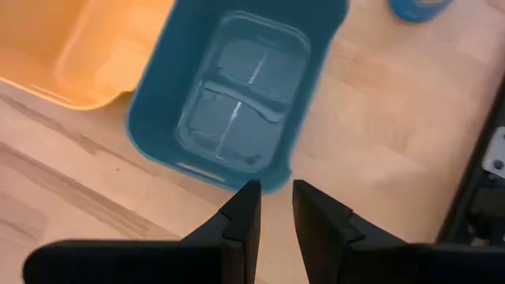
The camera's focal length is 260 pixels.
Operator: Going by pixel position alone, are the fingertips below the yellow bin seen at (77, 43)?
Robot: Yes.
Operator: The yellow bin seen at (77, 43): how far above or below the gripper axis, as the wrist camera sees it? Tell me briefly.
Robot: Nudge it 2.4 inches up.
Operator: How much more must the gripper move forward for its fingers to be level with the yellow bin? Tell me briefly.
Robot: The yellow bin is 8.8 inches ahead.
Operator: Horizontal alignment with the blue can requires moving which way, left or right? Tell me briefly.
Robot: Right, no doubt.
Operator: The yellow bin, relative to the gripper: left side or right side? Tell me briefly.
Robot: Left.
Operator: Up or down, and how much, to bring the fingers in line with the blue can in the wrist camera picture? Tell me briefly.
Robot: You need 3.6 inches up.
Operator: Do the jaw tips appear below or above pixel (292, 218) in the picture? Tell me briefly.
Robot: In the picture, the jaw tips are above pixel (292, 218).
